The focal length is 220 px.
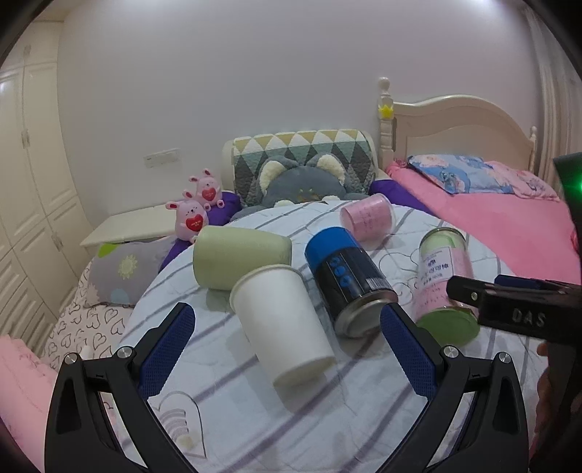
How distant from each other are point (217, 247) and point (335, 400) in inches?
7.39

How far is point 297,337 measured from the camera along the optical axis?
0.479ft

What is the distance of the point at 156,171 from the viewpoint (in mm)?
1172

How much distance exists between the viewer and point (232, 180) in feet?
3.318

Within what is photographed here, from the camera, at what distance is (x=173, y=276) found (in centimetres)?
29.7

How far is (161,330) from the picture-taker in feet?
0.263

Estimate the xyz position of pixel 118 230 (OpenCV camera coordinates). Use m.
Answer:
(-1.032, -0.055, 1.094)

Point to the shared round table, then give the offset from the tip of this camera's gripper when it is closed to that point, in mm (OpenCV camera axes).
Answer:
(364,418), offset (60, 104, -6)

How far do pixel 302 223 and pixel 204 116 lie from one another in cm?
100.3

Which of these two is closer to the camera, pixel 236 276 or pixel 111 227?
pixel 236 276

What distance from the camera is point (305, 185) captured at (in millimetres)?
870

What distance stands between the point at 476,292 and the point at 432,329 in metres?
0.056

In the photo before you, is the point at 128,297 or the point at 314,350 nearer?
the point at 314,350

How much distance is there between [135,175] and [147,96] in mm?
516

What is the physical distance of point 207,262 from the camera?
230mm

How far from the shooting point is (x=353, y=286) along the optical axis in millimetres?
179

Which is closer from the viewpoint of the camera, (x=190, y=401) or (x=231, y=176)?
(x=190, y=401)

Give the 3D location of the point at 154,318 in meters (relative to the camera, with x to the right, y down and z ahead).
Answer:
(-0.162, 0.096, 0.228)
